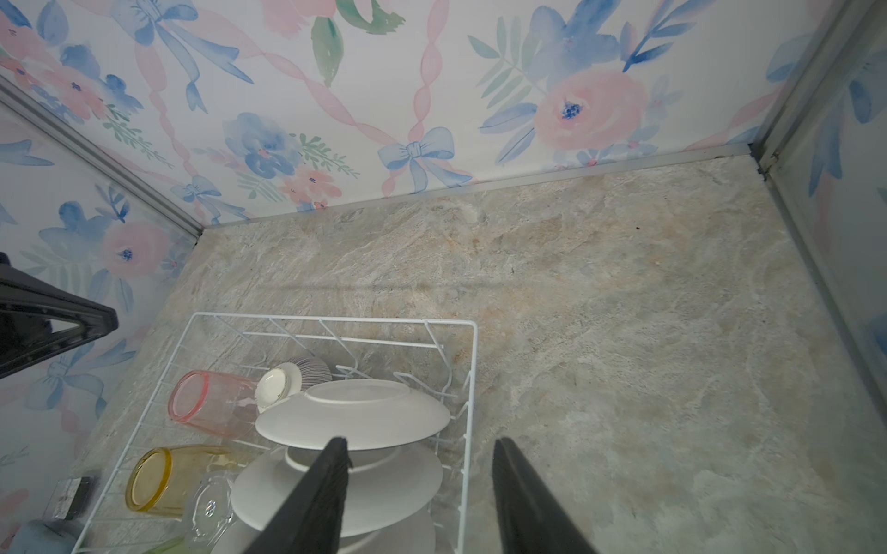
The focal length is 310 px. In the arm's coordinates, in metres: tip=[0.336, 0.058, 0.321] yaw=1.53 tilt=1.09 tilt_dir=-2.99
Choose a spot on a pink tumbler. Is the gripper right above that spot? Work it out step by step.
Pink tumbler: pixel (210, 399)
Going straight down, the gripper lands at: (511, 484)
Gap right in the image ≈ -0.360 m
Gap up in the image ≈ 0.092 m
Image right, in the arm's axes = (cos(yaw), sin(yaw)) = (cos(1.53), sin(1.53)) = (0.041, 0.999)
Image up, in the arm's axes = (-sin(yaw), cos(yaw)) = (-0.999, 0.041)
Move = gap right × image right + gap up × image up = -0.360 × (0.041, 0.999) + 0.092 × (-0.999, 0.041) = (-0.107, -0.356) m
Target = tip + move = (0.336, 0.058) + (-0.107, -0.356) = (0.229, -0.298) m
Distance to move = √((-0.107)² + (-0.356)²) = 0.372 m
Lined up (within 0.02 m)? 0.372 ≥ 0.02, so no
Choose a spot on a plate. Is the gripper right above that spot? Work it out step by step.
Plate: pixel (374, 412)
Going straight down, the gripper lands at: (511, 484)
Gap right in the image ≈ -0.100 m
Gap up in the image ≈ 0.050 m
Image right, in the arm's axes = (cos(yaw), sin(yaw)) = (cos(1.53), sin(1.53)) = (0.041, 0.999)
Image up, in the arm's axes = (-sin(yaw), cos(yaw)) = (-0.999, 0.041)
Move = gap right × image right + gap up × image up = -0.100 × (0.041, 0.999) + 0.050 × (-0.999, 0.041) = (-0.054, -0.098) m
Target = tip + move = (0.336, 0.058) + (-0.054, -0.098) = (0.282, -0.040) m
Distance to move = √((-0.054)² + (-0.098)²) = 0.112 m
Lined up (within 0.02 m)? 0.112 ≥ 0.02, so no
